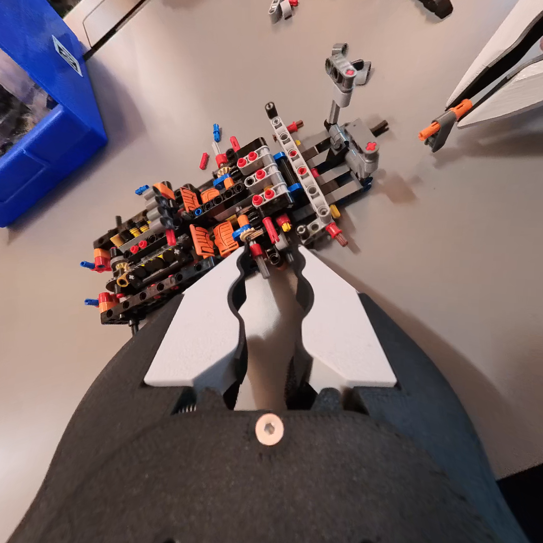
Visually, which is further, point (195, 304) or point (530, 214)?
point (530, 214)

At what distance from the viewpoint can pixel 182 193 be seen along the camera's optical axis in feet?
0.54

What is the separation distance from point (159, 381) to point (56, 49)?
1.373 ft

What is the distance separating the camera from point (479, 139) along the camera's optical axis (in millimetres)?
139

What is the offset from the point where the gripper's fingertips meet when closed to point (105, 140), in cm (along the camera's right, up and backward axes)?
(-19.2, 13.5, -11.1)

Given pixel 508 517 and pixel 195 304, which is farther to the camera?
pixel 195 304

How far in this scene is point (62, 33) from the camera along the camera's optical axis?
1.014 ft

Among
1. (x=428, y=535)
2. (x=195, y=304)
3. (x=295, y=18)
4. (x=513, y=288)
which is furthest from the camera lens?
(x=295, y=18)

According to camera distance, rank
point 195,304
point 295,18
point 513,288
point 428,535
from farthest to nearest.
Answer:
1. point 295,18
2. point 513,288
3. point 195,304
4. point 428,535

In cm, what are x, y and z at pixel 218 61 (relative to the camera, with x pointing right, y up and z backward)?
(-5.5, 21.8, -23.6)

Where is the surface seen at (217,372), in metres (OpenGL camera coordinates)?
(-0.016, -0.030, -0.067)

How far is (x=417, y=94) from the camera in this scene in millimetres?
158

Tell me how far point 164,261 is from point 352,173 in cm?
14.2

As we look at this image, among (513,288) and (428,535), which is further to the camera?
(513,288)

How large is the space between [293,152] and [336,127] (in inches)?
1.31

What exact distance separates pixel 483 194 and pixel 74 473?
0.663ft

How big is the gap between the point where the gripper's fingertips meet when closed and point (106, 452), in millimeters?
121

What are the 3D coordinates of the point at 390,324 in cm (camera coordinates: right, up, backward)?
(4.1, -1.8, -8.0)

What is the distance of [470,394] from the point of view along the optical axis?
11.3 centimetres

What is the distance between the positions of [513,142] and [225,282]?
0.598 feet

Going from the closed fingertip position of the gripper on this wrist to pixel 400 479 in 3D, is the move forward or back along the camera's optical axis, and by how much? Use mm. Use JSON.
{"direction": "back", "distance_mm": 109}

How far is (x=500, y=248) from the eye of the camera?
4.84 inches

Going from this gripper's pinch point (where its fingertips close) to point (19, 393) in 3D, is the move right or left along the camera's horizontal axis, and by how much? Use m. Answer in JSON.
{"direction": "left", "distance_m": 0.242}

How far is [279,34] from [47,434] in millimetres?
417

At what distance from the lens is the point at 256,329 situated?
157 millimetres

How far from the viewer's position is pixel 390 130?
15.9cm

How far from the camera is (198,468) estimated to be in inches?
1.72
